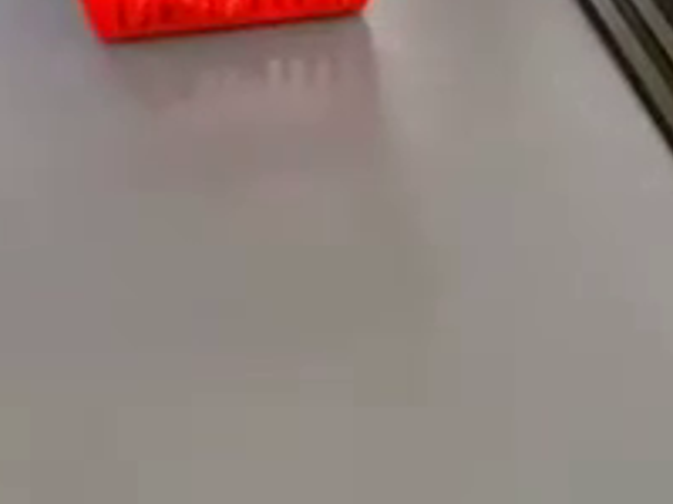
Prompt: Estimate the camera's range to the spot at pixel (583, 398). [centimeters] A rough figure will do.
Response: approximately 26 centimeters

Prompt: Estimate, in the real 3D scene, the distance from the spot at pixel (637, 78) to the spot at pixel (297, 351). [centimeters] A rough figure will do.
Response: approximately 15 centimeters

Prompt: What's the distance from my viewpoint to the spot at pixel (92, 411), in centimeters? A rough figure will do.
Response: approximately 25 centimeters

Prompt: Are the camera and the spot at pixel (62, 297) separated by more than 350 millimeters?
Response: no

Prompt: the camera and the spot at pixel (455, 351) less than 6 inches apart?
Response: no

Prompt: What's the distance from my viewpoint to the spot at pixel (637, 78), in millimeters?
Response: approximately 351 millimeters

